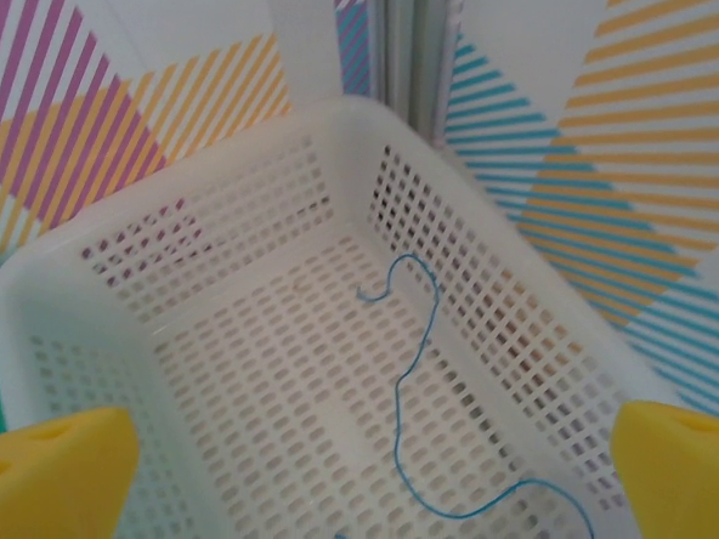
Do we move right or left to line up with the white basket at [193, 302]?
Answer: left
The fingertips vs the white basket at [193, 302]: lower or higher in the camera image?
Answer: lower
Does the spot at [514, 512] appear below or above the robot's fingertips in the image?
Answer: below
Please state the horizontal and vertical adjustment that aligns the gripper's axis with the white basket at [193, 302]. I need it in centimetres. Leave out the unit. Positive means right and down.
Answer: -13.0, 12.0
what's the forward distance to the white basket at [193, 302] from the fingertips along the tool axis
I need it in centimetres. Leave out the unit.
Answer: 23.2
